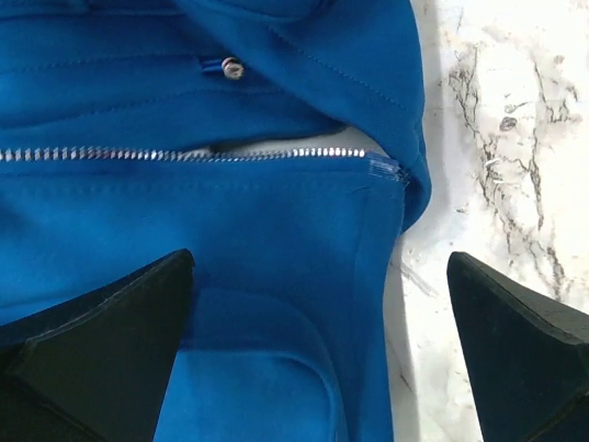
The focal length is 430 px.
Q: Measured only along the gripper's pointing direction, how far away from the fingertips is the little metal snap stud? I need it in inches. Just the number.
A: 3.6
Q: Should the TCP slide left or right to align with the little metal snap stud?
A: left
